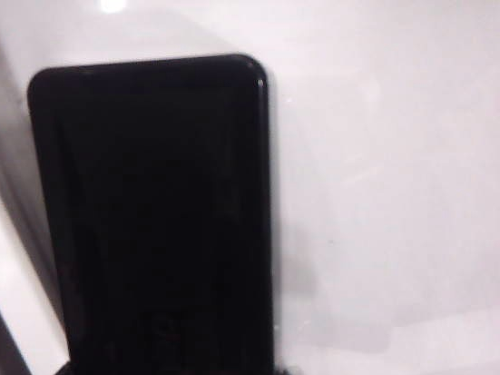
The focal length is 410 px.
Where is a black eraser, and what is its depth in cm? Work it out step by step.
Position in the image: (160, 244)
Edge pixels: (57, 267), (272, 239)
Size in the image = sqrt((272 - 57)^2 + (267 - 239)^2) = 217 px
Actual size ≈ 5.2 cm
Distance from the camera = focal length * actual size / size in the image = 410 * 5.2 / 217 = 9.8 cm
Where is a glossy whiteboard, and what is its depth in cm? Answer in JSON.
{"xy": [392, 163], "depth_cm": 9.9}
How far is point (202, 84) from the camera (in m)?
0.091
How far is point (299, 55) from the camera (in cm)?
9.6
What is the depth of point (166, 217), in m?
0.098
